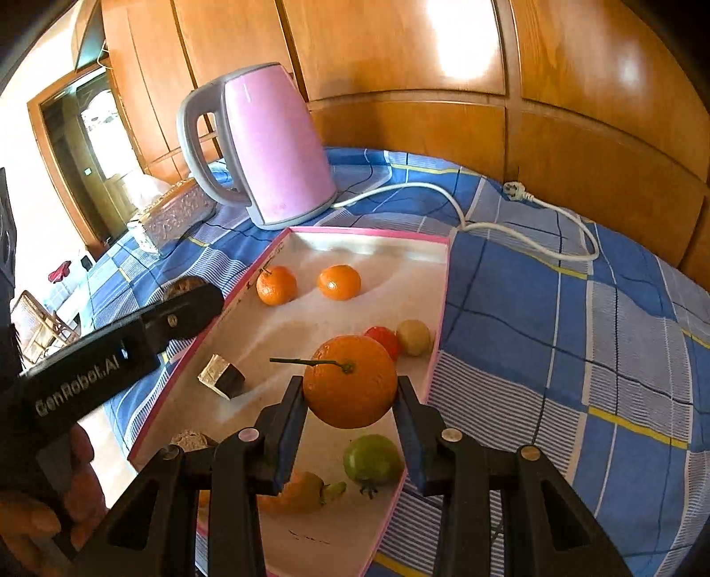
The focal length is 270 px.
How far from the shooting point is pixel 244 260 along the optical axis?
0.339 meters

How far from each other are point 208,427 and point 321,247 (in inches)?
8.85

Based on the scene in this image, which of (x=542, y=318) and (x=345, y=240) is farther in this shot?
(x=345, y=240)

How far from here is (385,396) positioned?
10.1cm

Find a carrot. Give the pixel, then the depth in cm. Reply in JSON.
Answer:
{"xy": [294, 491], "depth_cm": 12.4}

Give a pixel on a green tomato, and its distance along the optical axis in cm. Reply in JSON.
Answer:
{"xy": [371, 459], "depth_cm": 13.1}

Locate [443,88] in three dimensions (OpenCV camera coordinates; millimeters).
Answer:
(143, -335, 291)

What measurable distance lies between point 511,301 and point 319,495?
224 millimetres

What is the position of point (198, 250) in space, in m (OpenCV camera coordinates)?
(-0.261, -0.104, 0.415)

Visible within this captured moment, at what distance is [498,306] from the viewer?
0.222m

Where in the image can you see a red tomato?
[383, 339]

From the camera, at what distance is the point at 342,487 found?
0.422 feet

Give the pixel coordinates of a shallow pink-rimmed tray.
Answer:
[437,306]

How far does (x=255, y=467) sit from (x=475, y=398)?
160 mm

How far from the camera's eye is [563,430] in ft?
0.454

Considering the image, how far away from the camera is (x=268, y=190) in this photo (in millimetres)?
332

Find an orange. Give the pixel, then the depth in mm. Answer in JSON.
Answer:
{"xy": [350, 381], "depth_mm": 99}

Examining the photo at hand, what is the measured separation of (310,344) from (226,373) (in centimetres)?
7.4

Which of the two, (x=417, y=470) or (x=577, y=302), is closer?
(x=417, y=470)

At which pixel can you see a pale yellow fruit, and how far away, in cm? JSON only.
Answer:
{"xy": [413, 337], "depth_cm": 19.1}

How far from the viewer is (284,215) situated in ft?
1.175

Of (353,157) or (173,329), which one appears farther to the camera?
(353,157)

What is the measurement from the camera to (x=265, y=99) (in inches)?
9.87
